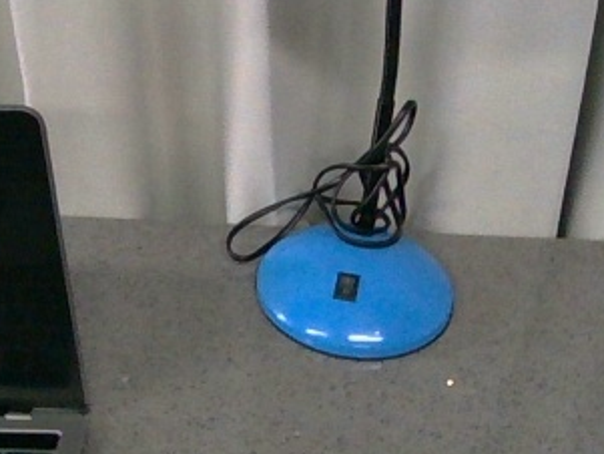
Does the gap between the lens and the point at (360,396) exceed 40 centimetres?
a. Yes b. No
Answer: a
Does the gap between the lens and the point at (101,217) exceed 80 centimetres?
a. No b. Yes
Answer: a
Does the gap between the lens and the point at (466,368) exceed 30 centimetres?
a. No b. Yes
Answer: b
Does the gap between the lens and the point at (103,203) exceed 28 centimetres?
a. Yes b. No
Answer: a
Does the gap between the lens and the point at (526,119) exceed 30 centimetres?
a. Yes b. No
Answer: a
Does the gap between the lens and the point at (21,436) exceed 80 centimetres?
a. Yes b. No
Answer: b
